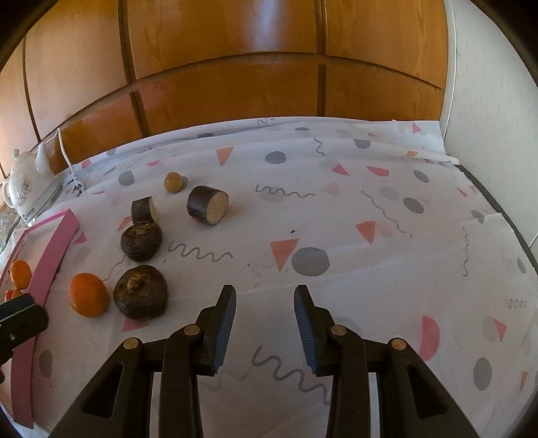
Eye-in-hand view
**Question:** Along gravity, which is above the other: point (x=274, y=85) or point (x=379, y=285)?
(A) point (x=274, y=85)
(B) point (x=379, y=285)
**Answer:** A

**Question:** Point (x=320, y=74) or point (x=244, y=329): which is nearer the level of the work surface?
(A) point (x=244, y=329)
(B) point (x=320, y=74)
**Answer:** A

